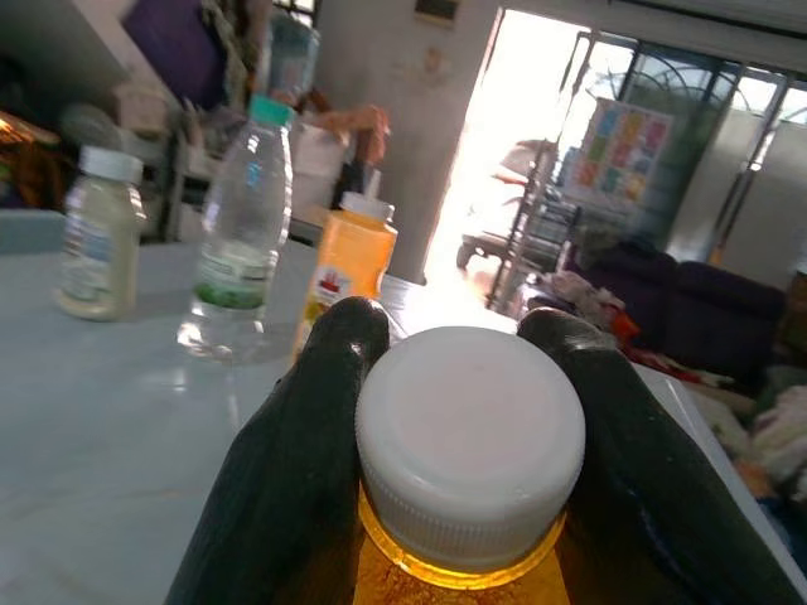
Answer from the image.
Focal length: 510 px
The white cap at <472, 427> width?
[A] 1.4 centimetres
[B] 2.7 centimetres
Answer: [B] 2.7 centimetres
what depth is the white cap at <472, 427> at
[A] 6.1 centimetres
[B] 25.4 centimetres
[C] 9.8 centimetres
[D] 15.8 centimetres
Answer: [A] 6.1 centimetres
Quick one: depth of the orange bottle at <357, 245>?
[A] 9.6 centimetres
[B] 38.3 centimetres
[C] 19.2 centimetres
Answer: [B] 38.3 centimetres
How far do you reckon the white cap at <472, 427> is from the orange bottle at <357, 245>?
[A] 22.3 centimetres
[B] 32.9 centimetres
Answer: [B] 32.9 centimetres
